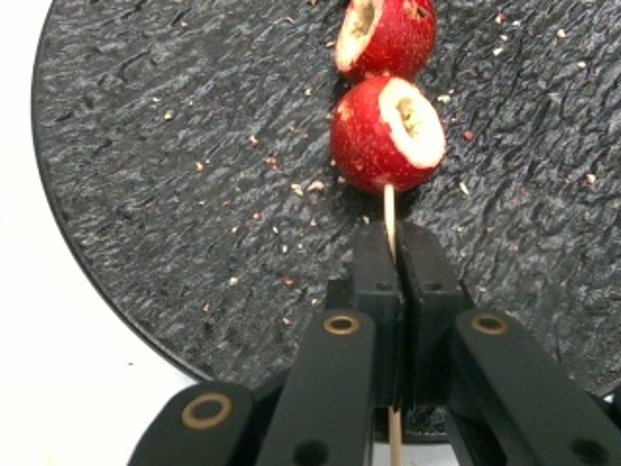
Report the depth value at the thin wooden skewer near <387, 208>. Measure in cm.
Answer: 9.8 cm.
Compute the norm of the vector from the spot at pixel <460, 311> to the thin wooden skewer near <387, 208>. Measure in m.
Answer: 0.034 m.
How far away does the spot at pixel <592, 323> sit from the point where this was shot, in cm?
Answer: 10.2 cm.
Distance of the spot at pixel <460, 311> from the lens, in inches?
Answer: 2.8 in.
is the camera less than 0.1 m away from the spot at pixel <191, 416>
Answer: Yes.
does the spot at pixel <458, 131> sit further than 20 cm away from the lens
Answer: No.
